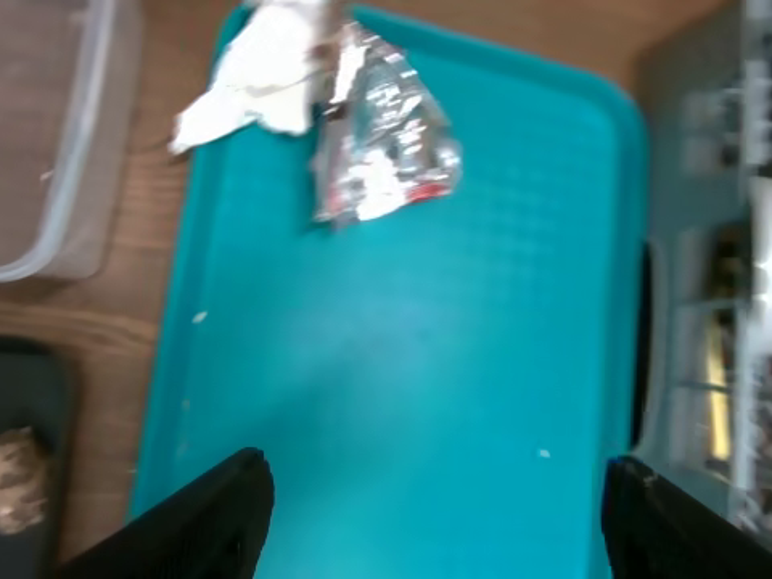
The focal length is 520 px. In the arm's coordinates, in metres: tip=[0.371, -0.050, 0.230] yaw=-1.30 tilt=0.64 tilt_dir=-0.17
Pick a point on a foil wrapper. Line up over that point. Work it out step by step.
Foil wrapper: at (390, 158)
Where the gripper would land: (320, 387)
Error right in the image ≈ 0.034 m
Error up in the image ≈ 0.138 m
Image right, in the arm's axes = (cos(yaw), sin(yaw)) = (cos(-1.30), sin(-1.30)) = (0.267, -0.964)
Image up, in the arm's axes = (-sin(yaw), cos(yaw)) = (0.964, 0.267)
Move = error right × image right + error up × image up = 0.034 × (0.267, -0.964) + 0.138 × (0.964, 0.267) = (0.142, 0.004) m
Target = tip + move = (0.371, -0.050) + (0.142, 0.004) = (0.513, -0.046) m
Distance to move = √(0.142² + 0.004²) = 0.142 m
Already lined up (within 0.02 m)? 0.142 ≥ 0.02, so no
